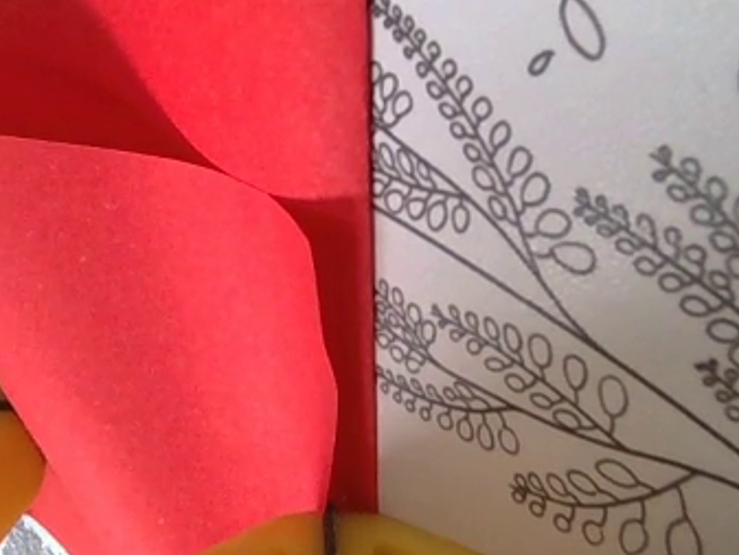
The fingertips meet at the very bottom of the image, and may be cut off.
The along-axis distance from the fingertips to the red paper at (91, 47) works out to 25mm.
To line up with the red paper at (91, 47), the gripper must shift left.
